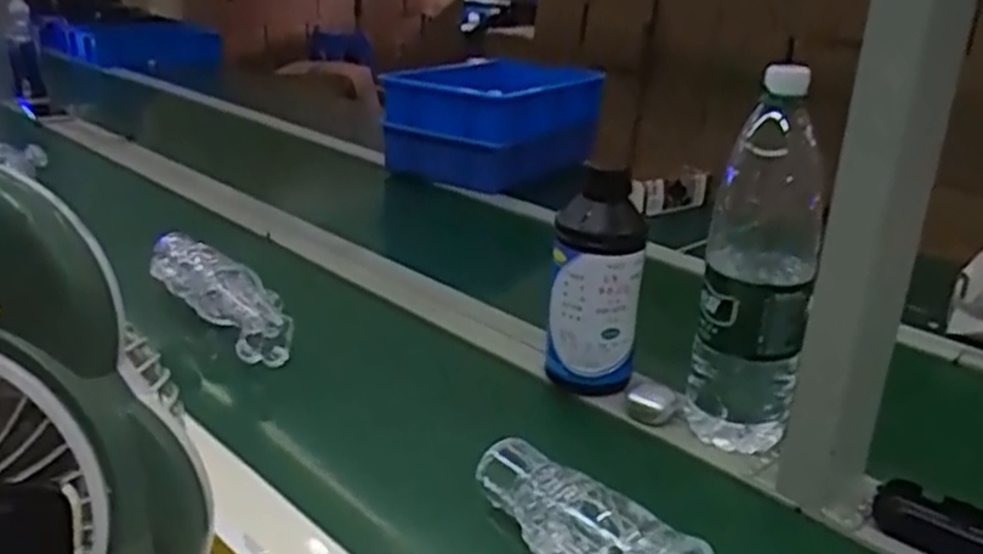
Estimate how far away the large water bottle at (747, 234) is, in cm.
70.7
